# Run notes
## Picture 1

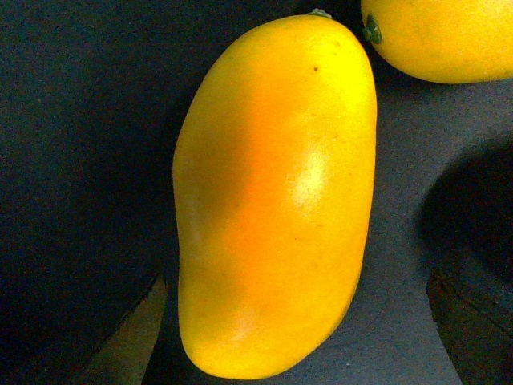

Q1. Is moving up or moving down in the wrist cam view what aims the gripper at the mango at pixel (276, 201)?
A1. It's up.

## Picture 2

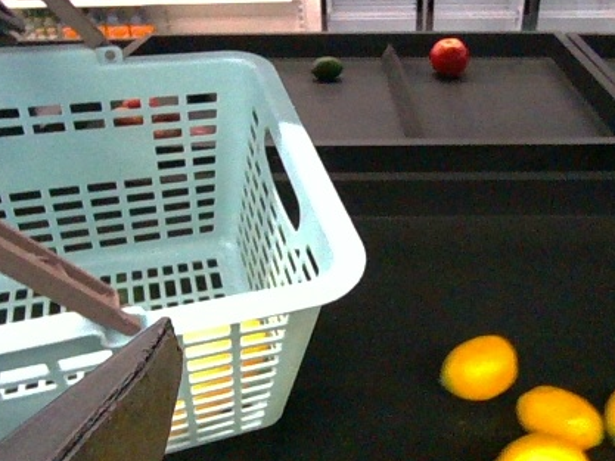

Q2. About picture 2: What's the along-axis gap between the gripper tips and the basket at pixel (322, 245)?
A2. 8.3in or so.

